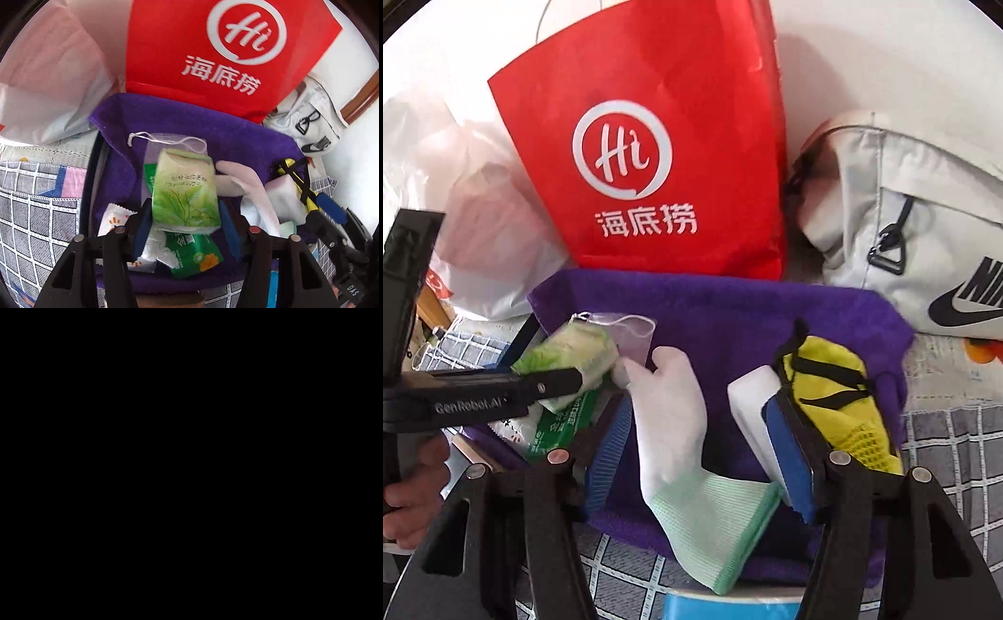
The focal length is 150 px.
Operator: Is the surface at (105,85) or is the green snack packet @ (194,254) the farther one from the camera?
Robot: surface at (105,85)
Operator: How far is the surface at (270,266) from where the picture was taken? Use centimetres. Leave out the unit.
Robot: 5
Operator: Please tell me the depth of the surface at (177,97) as seen from the camera. Use centimetres. Leave out the unit.
Robot: 17
Operator: Given the purple towel @ (189,123) and the green tissue pack @ (186,193), return the one farther from the camera.
Robot: purple towel
Operator: Is the crumpled tissue @ (156,248) nearer than 26 cm to the camera or not? Return a boolean.
Robot: True
